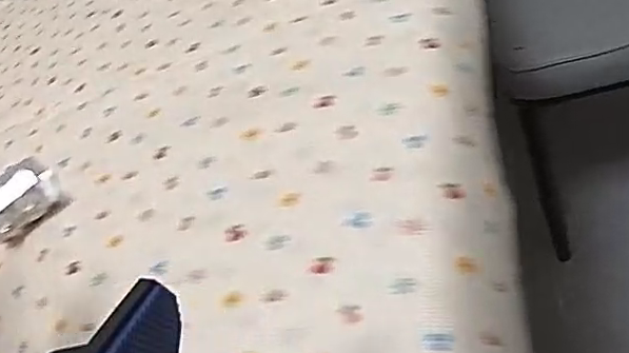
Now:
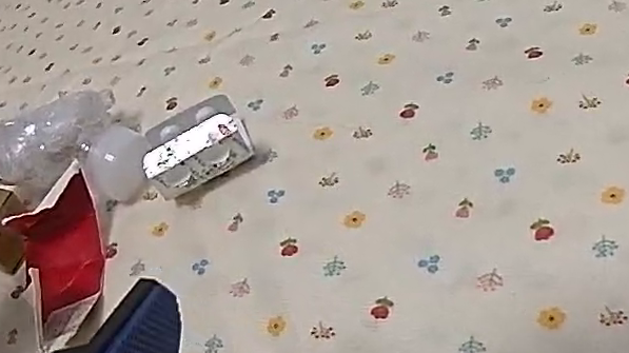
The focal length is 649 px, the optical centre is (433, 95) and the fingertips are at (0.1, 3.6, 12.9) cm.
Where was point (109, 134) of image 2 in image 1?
out of view
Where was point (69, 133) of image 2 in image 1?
out of view
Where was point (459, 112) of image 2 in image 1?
[195, 148]
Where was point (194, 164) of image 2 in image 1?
[10, 212]
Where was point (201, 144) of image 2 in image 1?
[14, 196]
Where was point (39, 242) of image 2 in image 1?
out of view
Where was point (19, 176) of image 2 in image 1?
out of view
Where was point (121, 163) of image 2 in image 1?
out of view
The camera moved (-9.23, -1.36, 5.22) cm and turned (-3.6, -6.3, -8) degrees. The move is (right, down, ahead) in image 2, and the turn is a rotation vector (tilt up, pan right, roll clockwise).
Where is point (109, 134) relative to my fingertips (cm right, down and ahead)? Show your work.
Same point in image 1: out of view, so can't triangulate
Estimated depth ≈ 25.9 cm
Right of the camera ≈ -14.3 cm
Down from the camera ≈ 1.7 cm
From the fingertips = (right, down, depth) − fingertips = (-14.3, 1.7, 25.9) − (0.1, 3.6, 12.9) = (-14.4, -1.9, 13.0) cm
Is that point where the fingertips would close? no
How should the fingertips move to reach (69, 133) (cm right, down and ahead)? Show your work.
Same point in image 1: out of view, so can't triangulate
Estimated depth ≈ 25.6 cm
Right of the camera ≈ -16.3 cm
Down from the camera ≈ 1.7 cm
From the fingertips = (right, down, depth) − fingertips = (-16.3, 1.7, 25.6) − (0.1, 3.6, 12.9) = (-16.4, -1.9, 12.7) cm
Is that point where the fingertips would close? no
